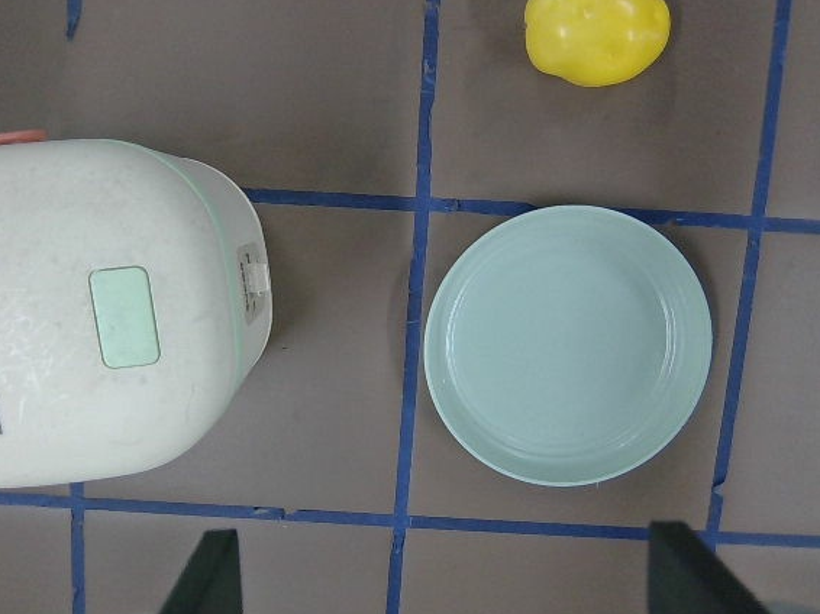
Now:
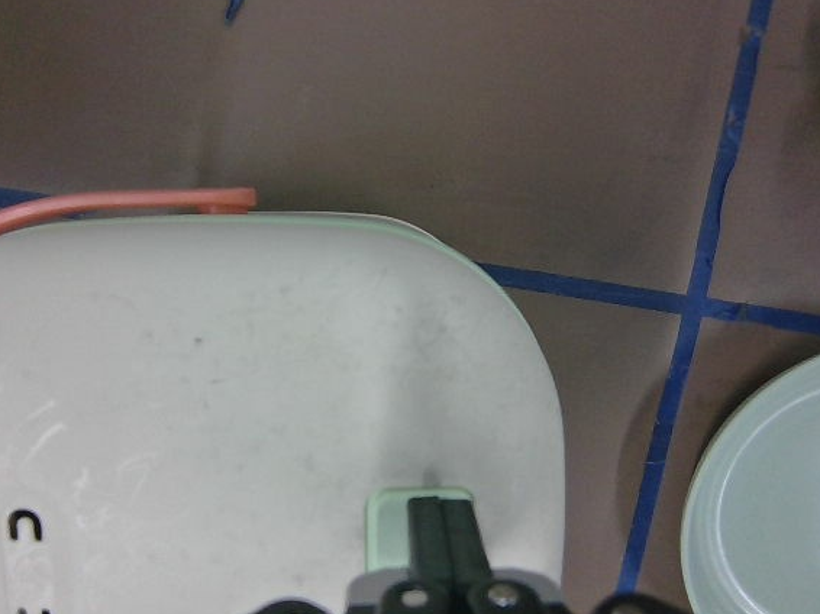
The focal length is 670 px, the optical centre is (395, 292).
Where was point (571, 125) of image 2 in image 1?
[315, 85]
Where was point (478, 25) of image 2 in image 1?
[241, 22]
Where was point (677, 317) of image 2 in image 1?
[412, 214]
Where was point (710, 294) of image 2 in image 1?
[432, 195]
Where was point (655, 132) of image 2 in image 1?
[374, 84]
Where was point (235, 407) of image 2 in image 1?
[12, 232]
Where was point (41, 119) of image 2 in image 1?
out of view
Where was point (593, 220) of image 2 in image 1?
[341, 150]
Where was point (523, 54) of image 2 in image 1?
[275, 39]
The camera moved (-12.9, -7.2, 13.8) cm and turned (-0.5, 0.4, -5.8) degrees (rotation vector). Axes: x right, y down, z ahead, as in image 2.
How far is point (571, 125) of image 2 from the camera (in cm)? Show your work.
Same point in image 1: (315, 85)
Lens distortion: small
Without the rotation = (315, 85) rotated by (0.5, -0.4, 5.8) degrees = (332, 71)
Shift in x = 332 − 571 = -239 px
Pixels from centre = 332 − 395 = -63 px
Depth = (focal length × move right − pixels from centre × move ahead) ÷ shift = (670 × (-12.9) − (-63) × 13.8) ÷ (-239) = (-8643 − (-869.4)) ÷ (-239) = -7773.6 ÷ (-239) = 32.5 cm
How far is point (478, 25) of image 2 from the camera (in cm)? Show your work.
Same point in image 1: (241, 22)
Lens distortion: small
Without the rotation = (241, 22) rotated by (0.5, -0.4, 5.8) degrees = (264, 0)
Shift in x = 264 − 478 = -214 px
Pixels from centre = 264 − 395 = -131 px
Depth = (focal length × move right − pixels from centre × move ahead) ÷ shift = (670 × (-12.9) − (-131) × 13.8) ÷ (-214) = (-8643 − (-1807.8)) ÷ (-214) = -6835.2 ÷ (-214) = 31.9 cm
